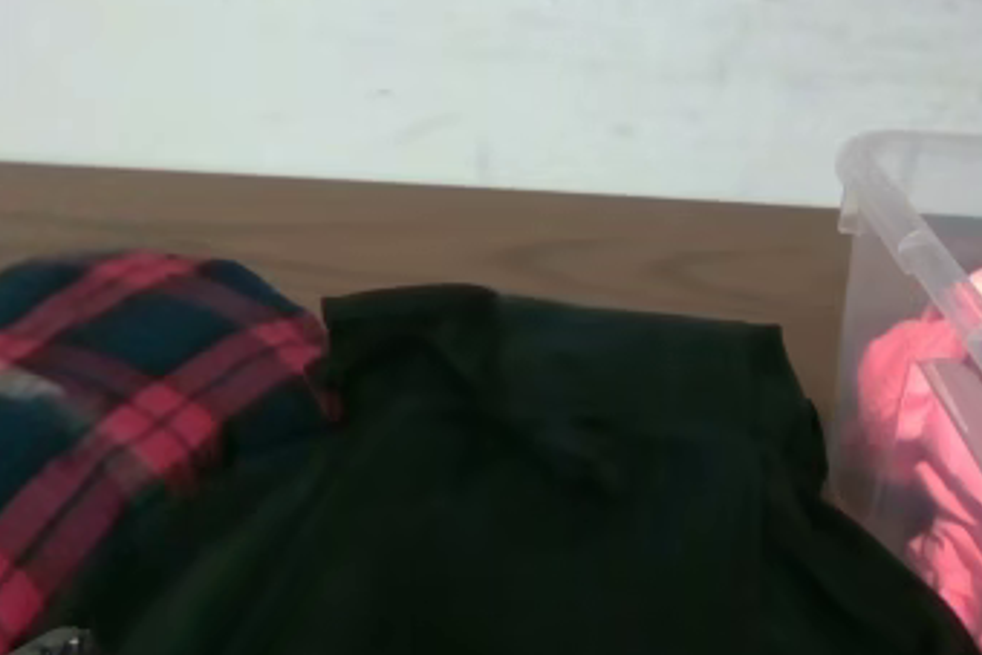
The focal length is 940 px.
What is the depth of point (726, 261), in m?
0.530
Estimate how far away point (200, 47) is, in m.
0.560
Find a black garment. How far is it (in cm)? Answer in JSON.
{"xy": [529, 633], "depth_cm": 25.7}
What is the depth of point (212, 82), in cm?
57.0
